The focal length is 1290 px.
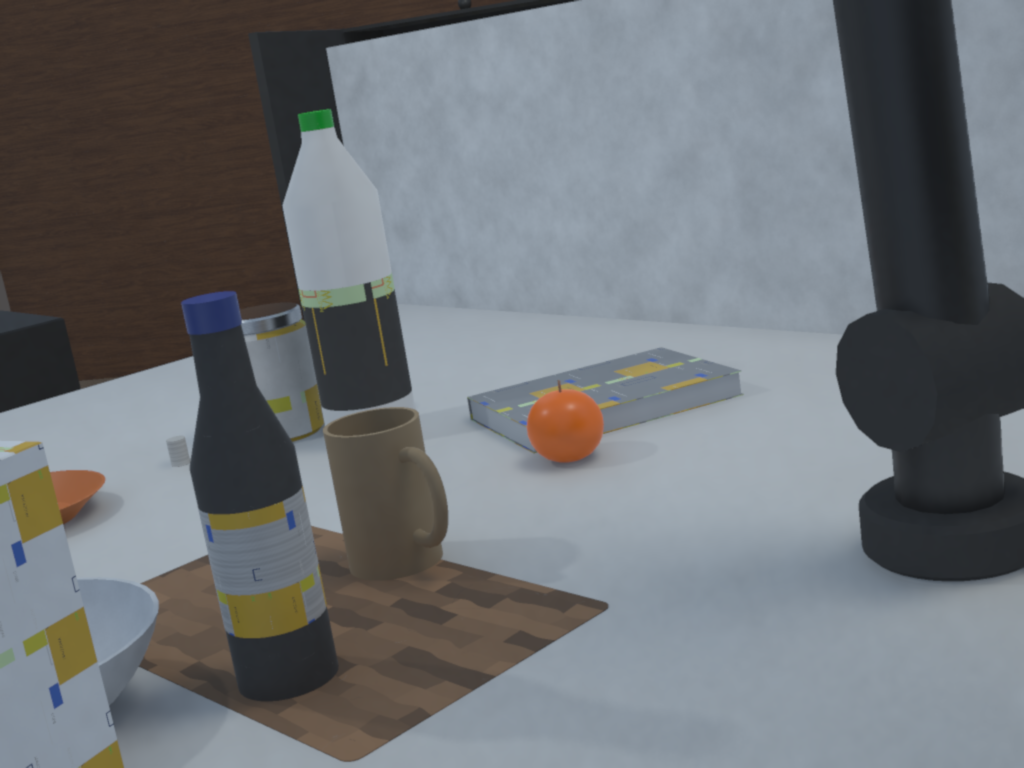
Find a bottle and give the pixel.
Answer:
(344, 277)

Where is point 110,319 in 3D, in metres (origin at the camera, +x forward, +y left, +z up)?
(4.845, 1.512, 0.243)

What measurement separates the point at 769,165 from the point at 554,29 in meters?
0.342

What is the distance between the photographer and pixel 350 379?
1186 mm

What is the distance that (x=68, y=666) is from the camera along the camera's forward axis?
589mm

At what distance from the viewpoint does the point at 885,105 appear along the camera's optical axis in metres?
0.723

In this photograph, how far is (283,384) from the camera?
1250mm

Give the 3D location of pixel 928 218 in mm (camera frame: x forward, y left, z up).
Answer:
(728, -236, 94)

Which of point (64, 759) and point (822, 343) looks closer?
point (64, 759)

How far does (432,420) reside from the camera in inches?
49.98

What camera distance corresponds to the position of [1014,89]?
114.7 cm

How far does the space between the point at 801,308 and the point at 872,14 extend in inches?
27.22

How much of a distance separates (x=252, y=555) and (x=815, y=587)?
334 mm

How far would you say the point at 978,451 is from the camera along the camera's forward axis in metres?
0.756

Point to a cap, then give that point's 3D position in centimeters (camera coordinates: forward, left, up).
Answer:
[178, 451], at (124.1, 32.2, -6.5)

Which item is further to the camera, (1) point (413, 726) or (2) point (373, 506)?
(2) point (373, 506)

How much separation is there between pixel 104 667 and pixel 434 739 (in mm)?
184

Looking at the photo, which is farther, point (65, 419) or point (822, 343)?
point (65, 419)

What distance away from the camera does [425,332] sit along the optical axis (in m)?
1.693
